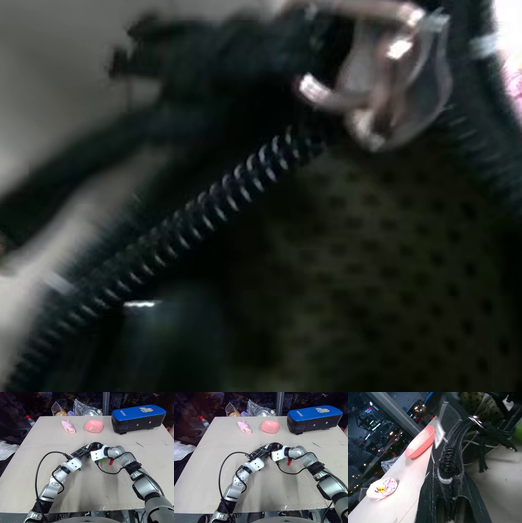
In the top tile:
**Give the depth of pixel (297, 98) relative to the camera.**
0.068 m

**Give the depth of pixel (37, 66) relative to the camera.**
0.125 m

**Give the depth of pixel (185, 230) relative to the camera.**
0.068 m

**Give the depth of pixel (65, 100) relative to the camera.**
0.128 m

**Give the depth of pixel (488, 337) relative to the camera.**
0.089 m

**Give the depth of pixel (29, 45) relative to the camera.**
0.124 m

